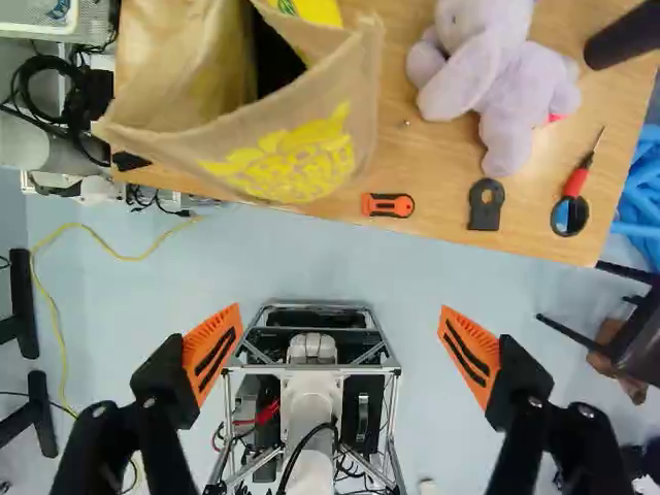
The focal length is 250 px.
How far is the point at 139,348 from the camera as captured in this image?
1310 mm

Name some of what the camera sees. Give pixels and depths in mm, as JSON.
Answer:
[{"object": "orange-and-black cutter", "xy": [388, 206], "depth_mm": 497}]

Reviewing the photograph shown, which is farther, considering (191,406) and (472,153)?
(472,153)

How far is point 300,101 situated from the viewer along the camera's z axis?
17.8cm

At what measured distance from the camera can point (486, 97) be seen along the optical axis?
394 millimetres

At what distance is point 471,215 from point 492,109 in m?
0.19

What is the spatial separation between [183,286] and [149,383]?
134.8cm

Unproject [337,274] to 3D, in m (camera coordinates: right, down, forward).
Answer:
(-0.001, 0.091, 1.267)

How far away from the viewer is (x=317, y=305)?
1.22m

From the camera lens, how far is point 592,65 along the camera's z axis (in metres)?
0.46

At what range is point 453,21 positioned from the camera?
1.095 ft

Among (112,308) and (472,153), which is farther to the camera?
(112,308)

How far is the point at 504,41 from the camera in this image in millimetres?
311

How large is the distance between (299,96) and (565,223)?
645 mm

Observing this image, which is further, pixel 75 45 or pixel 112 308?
pixel 112 308

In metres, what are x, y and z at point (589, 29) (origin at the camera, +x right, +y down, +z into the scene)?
(0.500, -0.453, 0.453)

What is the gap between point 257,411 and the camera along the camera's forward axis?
765 millimetres

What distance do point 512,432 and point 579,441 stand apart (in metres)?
0.03
